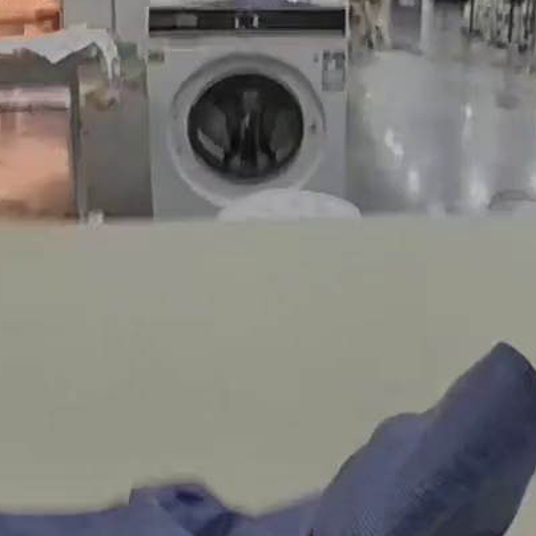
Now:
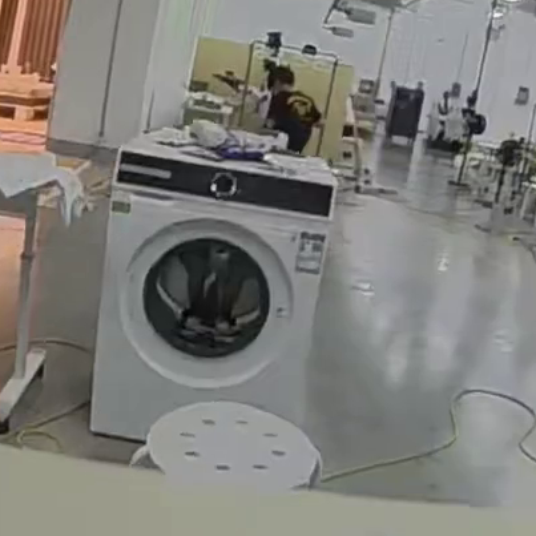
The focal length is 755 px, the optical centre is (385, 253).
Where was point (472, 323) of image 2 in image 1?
[500, 150]
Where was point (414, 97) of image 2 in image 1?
out of view
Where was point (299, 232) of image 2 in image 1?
[321, 52]
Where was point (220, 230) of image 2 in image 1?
[249, 63]
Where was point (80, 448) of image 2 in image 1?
hidden
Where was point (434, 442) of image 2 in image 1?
hidden
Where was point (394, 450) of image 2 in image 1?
hidden
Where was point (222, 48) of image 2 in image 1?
out of view
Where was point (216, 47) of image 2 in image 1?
out of view
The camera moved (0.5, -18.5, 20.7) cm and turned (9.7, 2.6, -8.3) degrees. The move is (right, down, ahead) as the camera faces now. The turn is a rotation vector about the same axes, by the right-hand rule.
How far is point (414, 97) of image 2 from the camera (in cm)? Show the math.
In image 1: out of view, so can't triangulate
Depth by eye ~ 823.3 cm
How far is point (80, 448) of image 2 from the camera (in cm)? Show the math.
In image 1: hidden, so can't triangulate
Depth by eye ~ 196.4 cm
